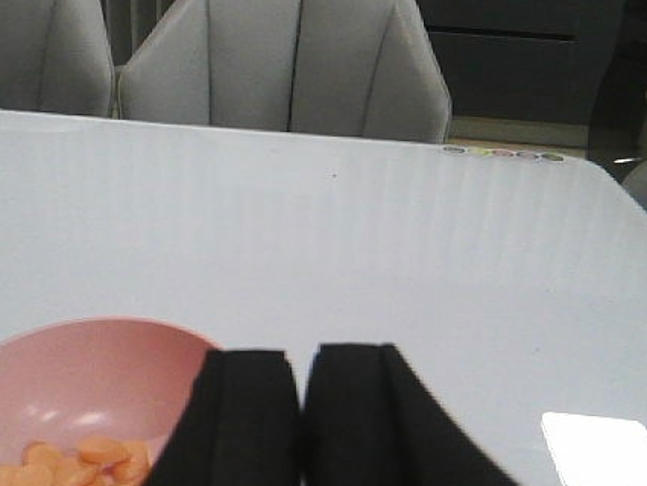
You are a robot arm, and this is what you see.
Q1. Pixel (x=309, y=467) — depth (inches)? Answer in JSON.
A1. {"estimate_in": 3.7}

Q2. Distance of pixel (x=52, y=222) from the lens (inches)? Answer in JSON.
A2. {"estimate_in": 23.9}

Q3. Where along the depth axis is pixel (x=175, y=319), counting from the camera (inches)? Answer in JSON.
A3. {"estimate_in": 19.4}

